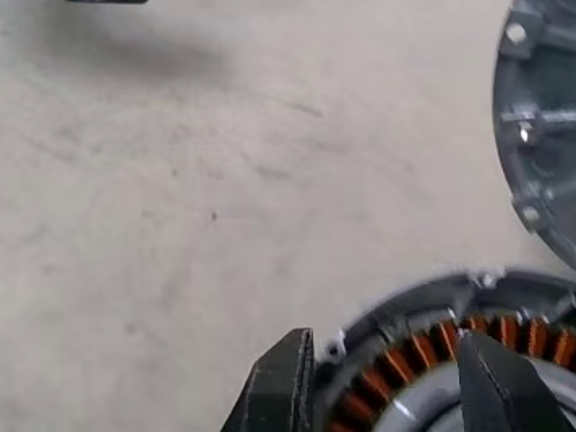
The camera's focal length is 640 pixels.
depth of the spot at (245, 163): 16.9cm.
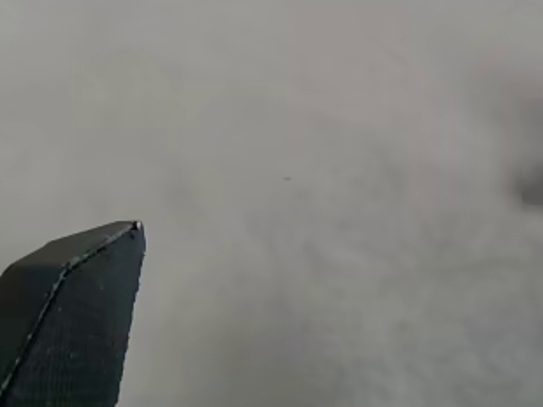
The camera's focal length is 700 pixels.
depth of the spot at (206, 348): 13.9cm.
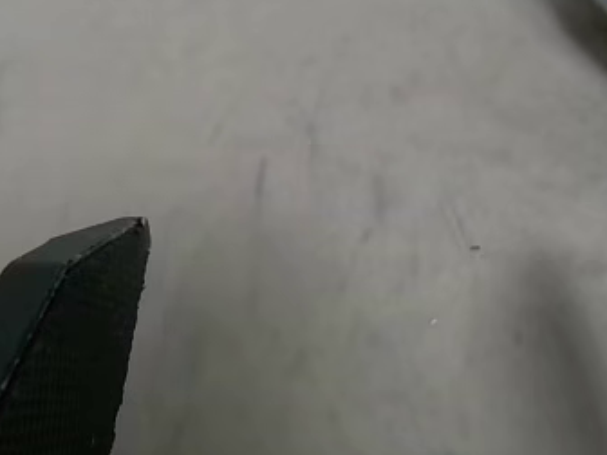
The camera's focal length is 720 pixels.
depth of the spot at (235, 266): 10.1cm.
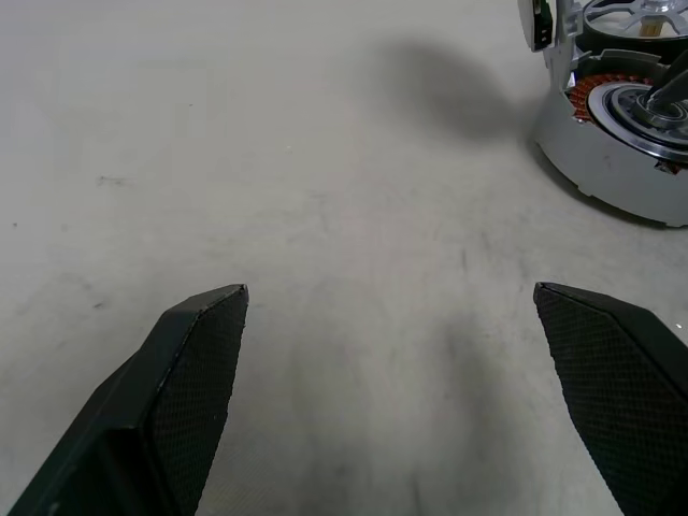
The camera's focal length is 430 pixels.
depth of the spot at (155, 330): 7.0cm.
